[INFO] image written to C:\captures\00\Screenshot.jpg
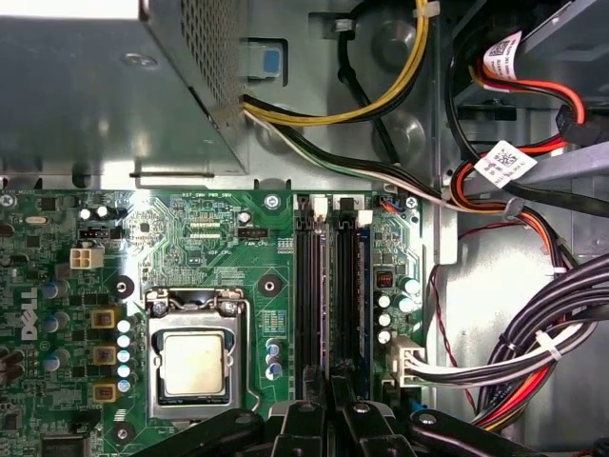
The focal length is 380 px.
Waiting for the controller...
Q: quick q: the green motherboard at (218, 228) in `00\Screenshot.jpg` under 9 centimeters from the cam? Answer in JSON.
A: {"estimate": false}
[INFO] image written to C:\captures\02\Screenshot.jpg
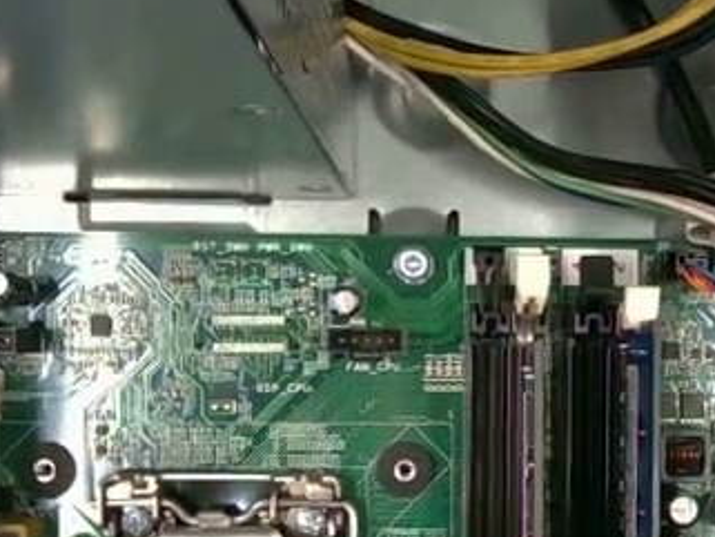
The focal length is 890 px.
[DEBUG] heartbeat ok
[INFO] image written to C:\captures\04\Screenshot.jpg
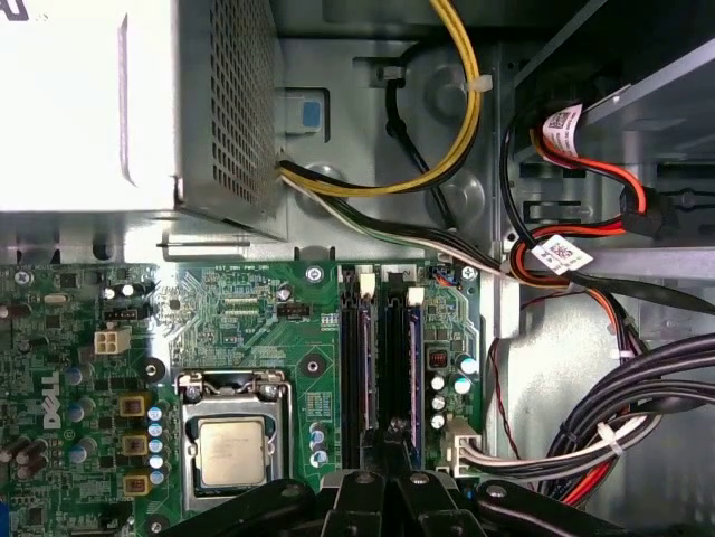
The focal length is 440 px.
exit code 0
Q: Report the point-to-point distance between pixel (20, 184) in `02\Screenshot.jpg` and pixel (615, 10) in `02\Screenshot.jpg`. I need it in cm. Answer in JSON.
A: {"estimate_cm": 13.1}
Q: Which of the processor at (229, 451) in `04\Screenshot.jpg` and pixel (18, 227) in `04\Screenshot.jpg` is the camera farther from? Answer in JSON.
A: {"estimate": "processor at (229, 451) in `04\\Screenshot.jpg`"}
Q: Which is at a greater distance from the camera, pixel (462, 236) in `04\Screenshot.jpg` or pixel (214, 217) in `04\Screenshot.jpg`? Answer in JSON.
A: {"estimate": "pixel (462, 236) in `04\\Screenshot.jpg`"}
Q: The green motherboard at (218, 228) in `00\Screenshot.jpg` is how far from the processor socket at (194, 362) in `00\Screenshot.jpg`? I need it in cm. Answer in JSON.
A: {"estimate_cm": 6.8}
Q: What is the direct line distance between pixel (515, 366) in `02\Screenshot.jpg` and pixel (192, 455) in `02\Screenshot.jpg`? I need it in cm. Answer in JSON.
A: {"estimate_cm": 7.1}
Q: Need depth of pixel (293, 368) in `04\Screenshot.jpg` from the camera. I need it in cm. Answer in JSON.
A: {"estimate_cm": 20.9}
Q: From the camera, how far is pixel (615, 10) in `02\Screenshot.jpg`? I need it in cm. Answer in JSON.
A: {"estimate_cm": 19.9}
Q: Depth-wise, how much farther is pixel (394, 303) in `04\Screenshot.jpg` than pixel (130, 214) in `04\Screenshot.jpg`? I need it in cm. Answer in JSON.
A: {"estimate_cm": 12.7}
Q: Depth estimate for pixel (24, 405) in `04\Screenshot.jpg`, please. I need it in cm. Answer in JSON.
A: {"estimate_cm": 20.3}
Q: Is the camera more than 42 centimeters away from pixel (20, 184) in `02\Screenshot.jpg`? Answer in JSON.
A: {"estimate": false}
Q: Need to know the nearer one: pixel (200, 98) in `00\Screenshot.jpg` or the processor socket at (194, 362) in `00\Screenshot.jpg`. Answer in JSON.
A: {"estimate": "pixel (200, 98) in `00\\Screenshot.jpg`"}
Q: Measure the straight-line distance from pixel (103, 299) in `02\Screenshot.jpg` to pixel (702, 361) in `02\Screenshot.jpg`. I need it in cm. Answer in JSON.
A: {"estimate_cm": 12.7}
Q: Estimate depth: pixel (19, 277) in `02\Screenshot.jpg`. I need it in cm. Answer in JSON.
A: {"estimate_cm": 19.1}
